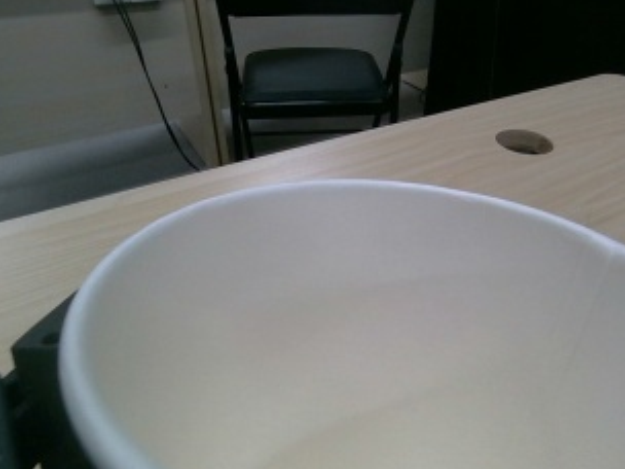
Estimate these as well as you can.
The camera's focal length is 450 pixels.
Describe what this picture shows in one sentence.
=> A large white round container fills the foreground in front of a pale table, with a black chair on the far side.
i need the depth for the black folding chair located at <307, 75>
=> 1.192 metres.
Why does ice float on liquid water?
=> Ice floats because it is less dense than liquid water.
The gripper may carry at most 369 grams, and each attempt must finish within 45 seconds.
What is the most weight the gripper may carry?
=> 369 grams
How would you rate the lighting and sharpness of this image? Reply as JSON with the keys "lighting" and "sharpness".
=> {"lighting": "dim", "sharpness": "slightly soft"}
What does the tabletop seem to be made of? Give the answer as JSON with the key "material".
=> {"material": "wood or wood-effect laminate"}
